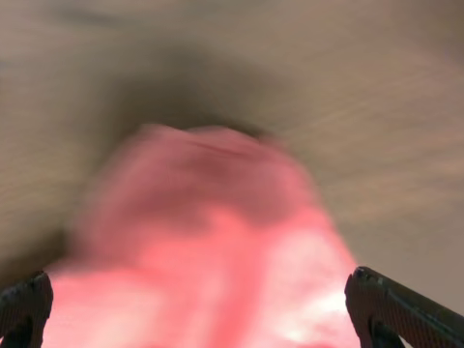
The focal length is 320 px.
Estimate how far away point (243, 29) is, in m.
0.26
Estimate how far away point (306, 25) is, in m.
0.26
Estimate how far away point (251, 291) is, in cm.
21.2
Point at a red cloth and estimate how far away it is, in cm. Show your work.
Position in the image: (213, 261)
Edges: (75, 236), (337, 236)
Size in the image = 337 - 75 = 262 px
Real size ≈ 19.5 cm
Depth = focal length × real size / size in the image = 320 × 19.5 / 262 = 23.8 cm
